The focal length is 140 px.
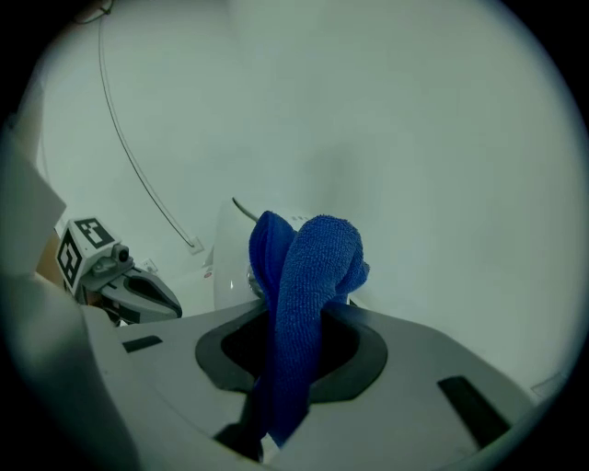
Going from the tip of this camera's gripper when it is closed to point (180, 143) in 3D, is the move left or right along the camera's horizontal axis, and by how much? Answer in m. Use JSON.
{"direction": "left", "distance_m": 0.578}

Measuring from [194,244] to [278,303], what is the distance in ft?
2.829

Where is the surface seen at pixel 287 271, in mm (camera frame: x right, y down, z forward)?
(-5, 24, 86)

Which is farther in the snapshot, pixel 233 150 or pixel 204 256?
pixel 204 256

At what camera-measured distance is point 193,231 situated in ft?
2.278

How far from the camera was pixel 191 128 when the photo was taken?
516mm

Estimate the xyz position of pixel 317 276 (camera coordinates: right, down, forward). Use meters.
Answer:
(0.014, 0.026, 0.083)

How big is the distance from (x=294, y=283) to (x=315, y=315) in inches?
0.90

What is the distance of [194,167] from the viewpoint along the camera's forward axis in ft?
1.958

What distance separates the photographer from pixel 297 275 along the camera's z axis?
0.082m

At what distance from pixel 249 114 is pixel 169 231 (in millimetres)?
754

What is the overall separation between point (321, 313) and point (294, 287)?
0.024m

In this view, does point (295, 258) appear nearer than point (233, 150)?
Yes

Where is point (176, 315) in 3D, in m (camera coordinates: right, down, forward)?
(-0.149, 0.104, 0.127)

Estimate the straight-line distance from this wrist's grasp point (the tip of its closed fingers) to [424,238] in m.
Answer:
0.367

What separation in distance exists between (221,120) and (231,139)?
0.412ft

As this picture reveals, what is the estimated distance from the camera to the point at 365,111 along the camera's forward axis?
233 millimetres

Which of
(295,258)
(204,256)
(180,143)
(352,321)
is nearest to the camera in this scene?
(352,321)

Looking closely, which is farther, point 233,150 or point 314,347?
point 233,150

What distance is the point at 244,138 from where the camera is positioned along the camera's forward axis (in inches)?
23.89

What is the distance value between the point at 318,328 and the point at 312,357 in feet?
0.065

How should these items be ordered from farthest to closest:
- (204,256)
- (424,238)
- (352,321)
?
(204,256), (424,238), (352,321)

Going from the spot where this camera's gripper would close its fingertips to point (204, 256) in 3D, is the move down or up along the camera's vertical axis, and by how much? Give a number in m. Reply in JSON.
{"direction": "down", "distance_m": 0.089}

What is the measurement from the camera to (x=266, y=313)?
80 mm

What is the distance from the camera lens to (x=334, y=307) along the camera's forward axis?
79mm

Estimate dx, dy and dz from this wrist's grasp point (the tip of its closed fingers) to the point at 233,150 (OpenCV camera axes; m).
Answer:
(-0.318, -0.491, 0.528)

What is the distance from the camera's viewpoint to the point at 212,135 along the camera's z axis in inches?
22.73
